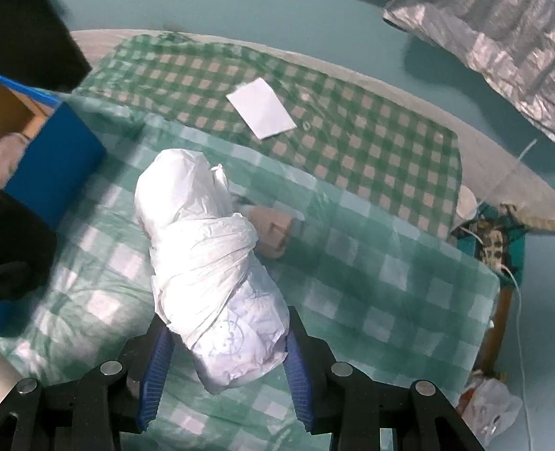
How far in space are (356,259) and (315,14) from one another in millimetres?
645

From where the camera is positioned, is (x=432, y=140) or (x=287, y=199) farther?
(x=432, y=140)

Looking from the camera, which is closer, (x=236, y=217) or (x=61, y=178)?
(x=236, y=217)

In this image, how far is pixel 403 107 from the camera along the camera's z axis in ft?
2.518

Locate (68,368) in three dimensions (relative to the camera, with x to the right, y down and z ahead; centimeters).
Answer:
(-23.7, 16.8, 24.4)

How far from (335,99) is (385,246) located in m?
0.580

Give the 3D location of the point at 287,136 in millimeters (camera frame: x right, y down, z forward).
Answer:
(29, -228, 727)

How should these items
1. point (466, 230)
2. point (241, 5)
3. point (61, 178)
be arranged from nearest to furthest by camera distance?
point (61, 178)
point (241, 5)
point (466, 230)

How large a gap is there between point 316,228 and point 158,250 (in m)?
0.235

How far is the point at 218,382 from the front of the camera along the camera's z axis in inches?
3.59

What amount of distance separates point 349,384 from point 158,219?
0.083 m

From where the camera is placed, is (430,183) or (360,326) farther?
(430,183)

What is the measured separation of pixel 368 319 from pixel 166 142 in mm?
313

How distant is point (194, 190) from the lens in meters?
0.101

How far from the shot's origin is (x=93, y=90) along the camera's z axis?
2.411 ft

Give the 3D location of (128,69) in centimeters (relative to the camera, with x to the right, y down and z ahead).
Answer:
(-46.7, -53.4, 77.5)

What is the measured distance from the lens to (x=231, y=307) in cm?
9.4

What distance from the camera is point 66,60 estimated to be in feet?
2.795

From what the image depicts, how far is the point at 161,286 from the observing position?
0.095m

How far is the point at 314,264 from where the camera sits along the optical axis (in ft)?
1.001

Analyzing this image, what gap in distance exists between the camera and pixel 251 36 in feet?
2.415

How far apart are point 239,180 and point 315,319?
0.173 m

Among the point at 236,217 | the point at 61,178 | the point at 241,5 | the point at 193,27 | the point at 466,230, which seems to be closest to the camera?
the point at 236,217
